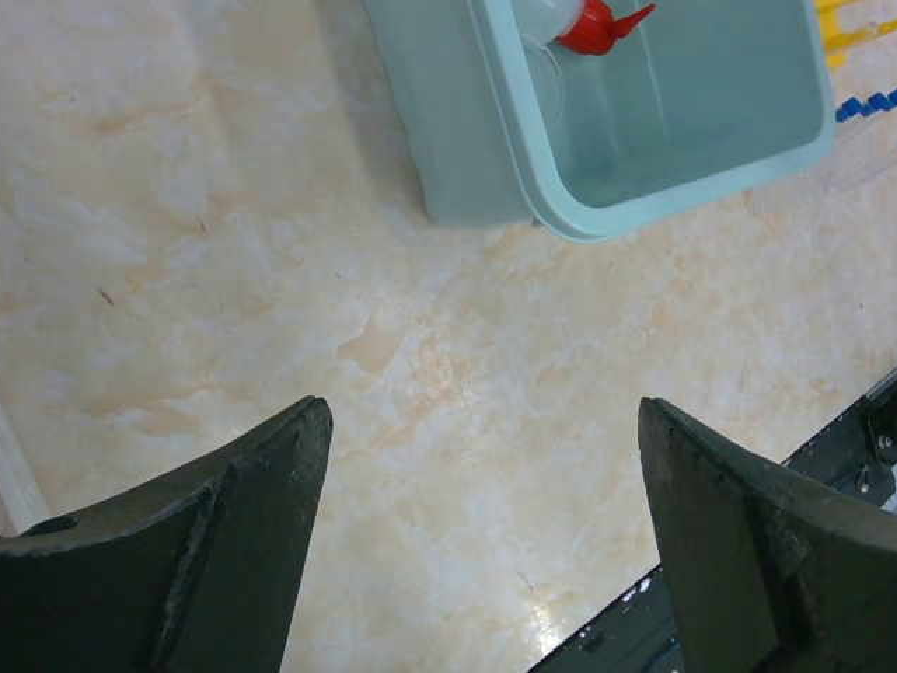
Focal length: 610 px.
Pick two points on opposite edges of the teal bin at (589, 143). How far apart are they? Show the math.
Real size ≈ 23.6 cm
Edge pixels: (404, 121), (833, 121)
Size in pixels = 833 - 404 = 429 px
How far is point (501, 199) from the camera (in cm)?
27.9
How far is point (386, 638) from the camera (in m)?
0.35
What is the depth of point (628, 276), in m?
0.45
